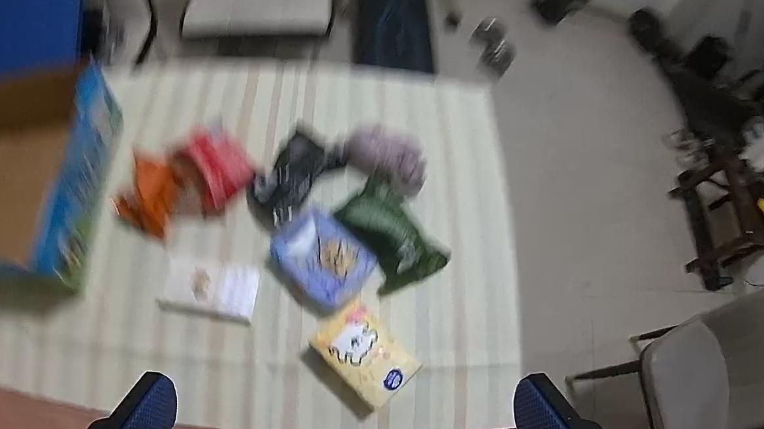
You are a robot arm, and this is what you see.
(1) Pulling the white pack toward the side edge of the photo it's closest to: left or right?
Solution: Left
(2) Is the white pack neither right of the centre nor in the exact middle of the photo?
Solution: Yes
